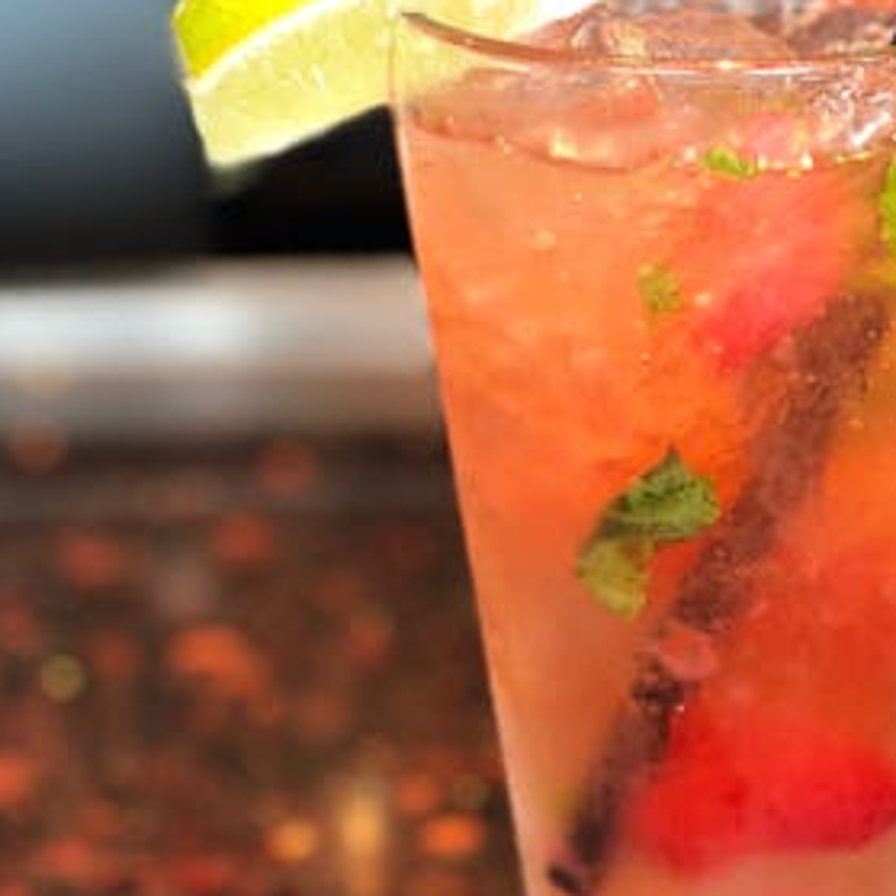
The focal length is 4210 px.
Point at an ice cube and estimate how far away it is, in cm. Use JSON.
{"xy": [666, 36], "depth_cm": 47.3}
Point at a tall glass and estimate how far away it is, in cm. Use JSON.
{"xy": [743, 544], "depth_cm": 47.4}
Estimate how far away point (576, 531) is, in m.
0.48
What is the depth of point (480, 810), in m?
0.60
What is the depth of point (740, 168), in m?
0.46
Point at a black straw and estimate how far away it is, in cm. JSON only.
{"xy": [769, 483], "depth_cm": 47.2}
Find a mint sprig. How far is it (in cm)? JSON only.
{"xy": [643, 531], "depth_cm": 47.4}
